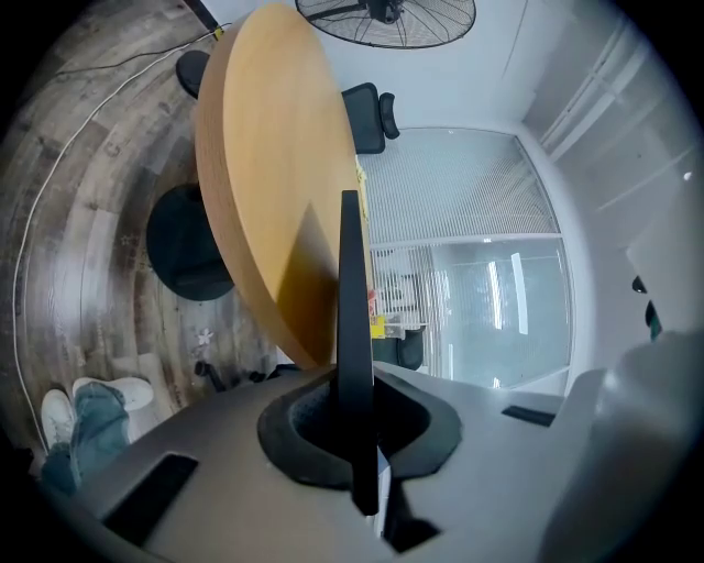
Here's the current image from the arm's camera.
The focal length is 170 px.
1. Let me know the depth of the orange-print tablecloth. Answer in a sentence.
I can't tell, because I don't see any orange-print tablecloth.
